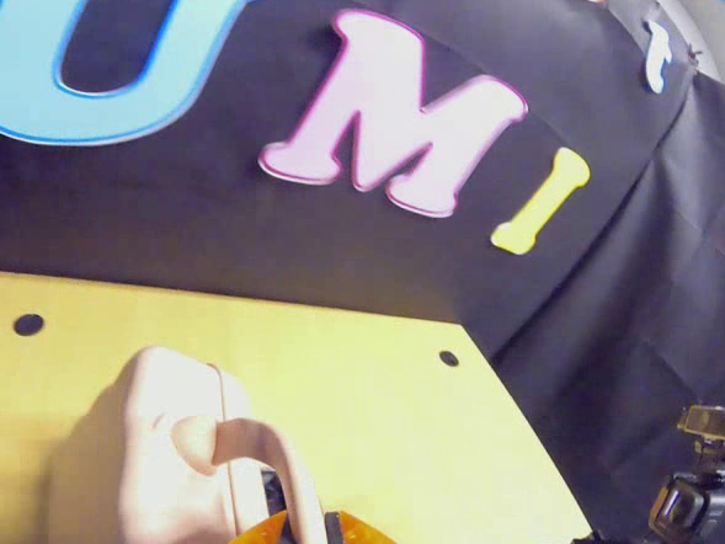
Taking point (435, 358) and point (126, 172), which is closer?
point (126, 172)

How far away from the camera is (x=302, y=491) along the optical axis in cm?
11.3

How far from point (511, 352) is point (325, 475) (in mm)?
809

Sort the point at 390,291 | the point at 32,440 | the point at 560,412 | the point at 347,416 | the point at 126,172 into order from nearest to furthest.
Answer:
the point at 32,440 < the point at 126,172 < the point at 347,416 < the point at 390,291 < the point at 560,412

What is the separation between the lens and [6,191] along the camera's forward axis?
381 millimetres

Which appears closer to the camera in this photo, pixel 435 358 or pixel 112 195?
pixel 112 195

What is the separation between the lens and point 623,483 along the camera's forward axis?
851 mm

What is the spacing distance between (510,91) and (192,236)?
0.565 metres

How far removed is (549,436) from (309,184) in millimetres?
1013

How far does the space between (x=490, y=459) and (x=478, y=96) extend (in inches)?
27.61

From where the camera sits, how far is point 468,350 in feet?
3.036

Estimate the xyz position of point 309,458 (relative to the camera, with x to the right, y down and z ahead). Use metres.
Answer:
(-0.068, 0.286, 0.475)

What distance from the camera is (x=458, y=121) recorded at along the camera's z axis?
0.555 metres

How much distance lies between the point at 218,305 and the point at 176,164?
31.5 centimetres

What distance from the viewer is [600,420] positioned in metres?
0.858

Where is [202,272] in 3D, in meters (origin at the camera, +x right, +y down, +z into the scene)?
(-0.264, -0.005, 0.616)

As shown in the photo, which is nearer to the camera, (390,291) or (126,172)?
(126,172)

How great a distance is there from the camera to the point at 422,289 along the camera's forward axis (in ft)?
2.616

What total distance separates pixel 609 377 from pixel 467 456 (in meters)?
0.574

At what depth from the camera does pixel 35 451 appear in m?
0.295

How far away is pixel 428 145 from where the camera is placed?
0.570m

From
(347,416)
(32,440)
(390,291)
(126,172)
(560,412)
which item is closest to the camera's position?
(32,440)

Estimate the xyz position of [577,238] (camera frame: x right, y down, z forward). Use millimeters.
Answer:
(511, -110, 837)
